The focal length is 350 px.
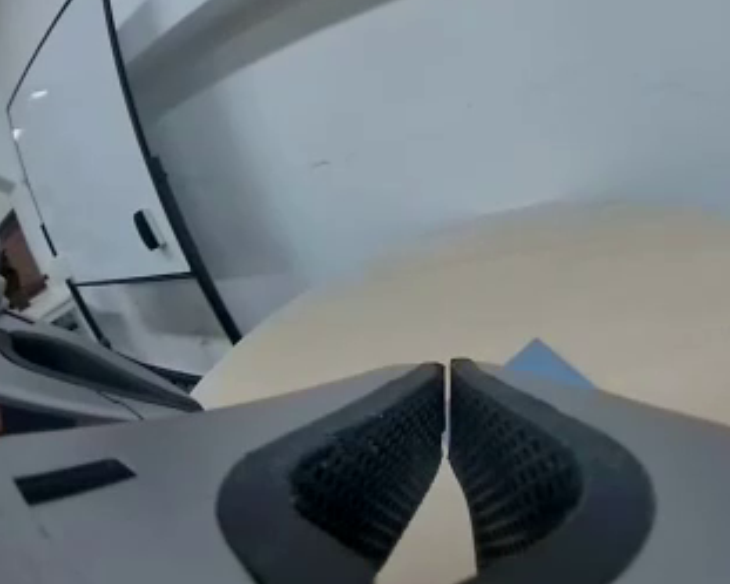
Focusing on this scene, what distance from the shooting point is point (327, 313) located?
72.4cm

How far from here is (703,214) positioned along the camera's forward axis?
1.486 feet

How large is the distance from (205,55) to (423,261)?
0.947 meters

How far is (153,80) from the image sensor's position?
1099 millimetres

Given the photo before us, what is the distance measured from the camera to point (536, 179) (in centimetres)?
74.7

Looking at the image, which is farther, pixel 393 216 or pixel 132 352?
pixel 132 352

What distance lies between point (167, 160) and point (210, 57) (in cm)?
47.4

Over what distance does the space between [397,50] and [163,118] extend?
95.8 centimetres

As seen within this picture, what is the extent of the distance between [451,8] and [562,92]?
1.063 ft

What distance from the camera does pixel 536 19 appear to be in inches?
21.29

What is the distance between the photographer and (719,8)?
340mm

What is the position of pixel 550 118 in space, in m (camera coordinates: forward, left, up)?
(0.652, -0.412, 0.376)

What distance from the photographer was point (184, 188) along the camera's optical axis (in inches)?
51.18

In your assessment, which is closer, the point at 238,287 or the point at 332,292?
the point at 332,292

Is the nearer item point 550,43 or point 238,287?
point 550,43

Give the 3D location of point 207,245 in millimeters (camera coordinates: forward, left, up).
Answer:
(1404, 627, 162)

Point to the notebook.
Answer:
[545,369]

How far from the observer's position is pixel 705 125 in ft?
1.629
